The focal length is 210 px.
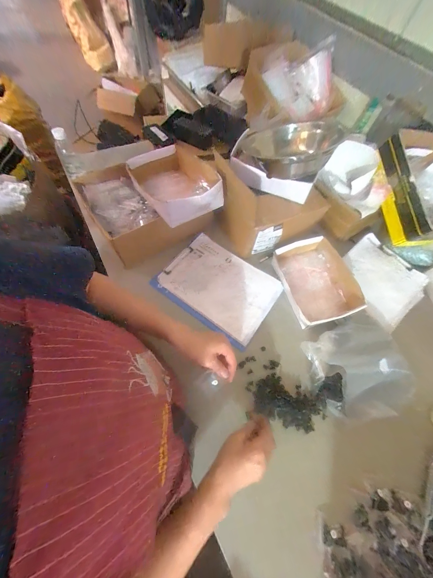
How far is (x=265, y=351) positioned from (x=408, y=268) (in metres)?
0.54

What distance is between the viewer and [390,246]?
26.37 inches

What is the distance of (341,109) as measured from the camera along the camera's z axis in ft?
2.41

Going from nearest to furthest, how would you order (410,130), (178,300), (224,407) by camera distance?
(224,407)
(178,300)
(410,130)

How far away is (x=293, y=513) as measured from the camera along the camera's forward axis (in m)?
0.40

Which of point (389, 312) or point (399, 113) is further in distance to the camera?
point (399, 113)

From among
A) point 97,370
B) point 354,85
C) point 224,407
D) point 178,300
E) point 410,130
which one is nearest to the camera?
point 97,370

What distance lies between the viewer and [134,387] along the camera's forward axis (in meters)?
0.26

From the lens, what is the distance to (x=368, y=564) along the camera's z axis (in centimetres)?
37.6

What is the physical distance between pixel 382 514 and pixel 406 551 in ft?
0.16

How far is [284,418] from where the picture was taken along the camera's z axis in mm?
470

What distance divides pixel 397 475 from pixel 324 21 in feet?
4.74

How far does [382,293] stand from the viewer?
0.62 meters

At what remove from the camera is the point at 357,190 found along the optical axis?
2.150ft

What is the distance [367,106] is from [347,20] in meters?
0.24

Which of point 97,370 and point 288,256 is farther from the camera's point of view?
point 288,256

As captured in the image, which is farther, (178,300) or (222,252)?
(222,252)

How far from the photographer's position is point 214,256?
64.2cm

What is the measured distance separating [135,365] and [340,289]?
558 millimetres

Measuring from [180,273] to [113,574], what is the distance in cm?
51.1

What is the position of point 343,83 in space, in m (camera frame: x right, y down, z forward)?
(0.427, -0.691, 0.721)

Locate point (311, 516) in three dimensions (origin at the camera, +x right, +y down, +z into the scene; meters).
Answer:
(0.179, 0.428, 0.402)

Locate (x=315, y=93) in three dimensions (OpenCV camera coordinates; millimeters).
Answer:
(352, -697, 762)
